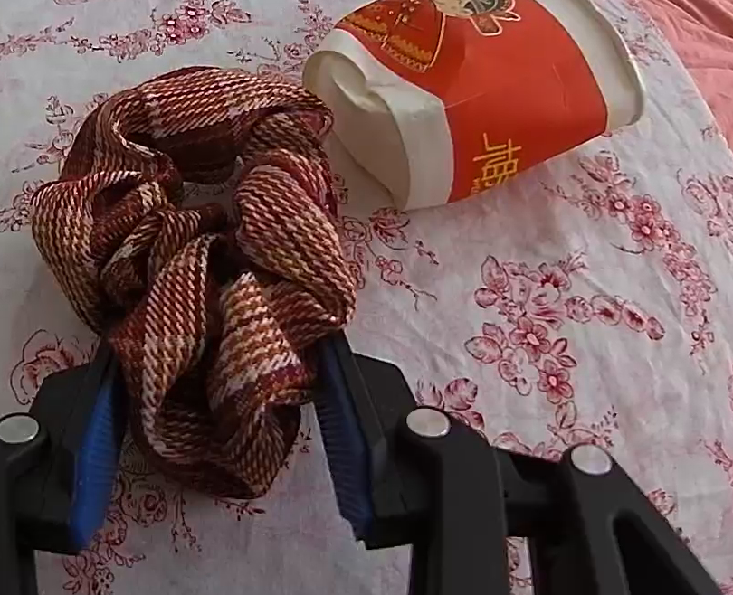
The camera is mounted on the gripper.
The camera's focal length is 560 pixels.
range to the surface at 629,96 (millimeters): 144
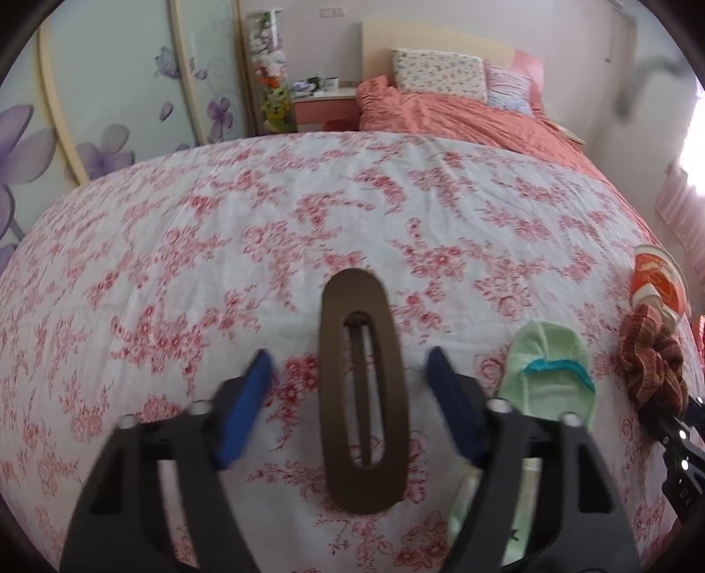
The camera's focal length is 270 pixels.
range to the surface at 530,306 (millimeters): 138
